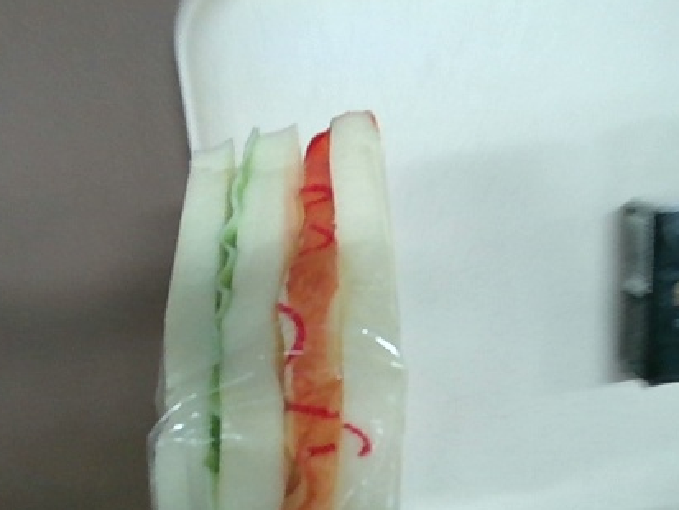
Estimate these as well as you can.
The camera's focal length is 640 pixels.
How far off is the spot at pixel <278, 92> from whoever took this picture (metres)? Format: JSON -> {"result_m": 0.265}
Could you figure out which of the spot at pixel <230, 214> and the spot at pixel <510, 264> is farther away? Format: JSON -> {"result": "spot at pixel <510, 264>"}
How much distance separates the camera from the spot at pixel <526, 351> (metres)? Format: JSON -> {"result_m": 0.283}
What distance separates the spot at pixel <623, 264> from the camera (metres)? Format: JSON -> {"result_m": 0.276}
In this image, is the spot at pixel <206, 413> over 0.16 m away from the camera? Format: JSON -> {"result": false}
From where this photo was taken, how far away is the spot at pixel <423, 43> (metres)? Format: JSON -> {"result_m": 0.263}
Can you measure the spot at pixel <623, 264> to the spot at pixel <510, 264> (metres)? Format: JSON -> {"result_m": 0.051}
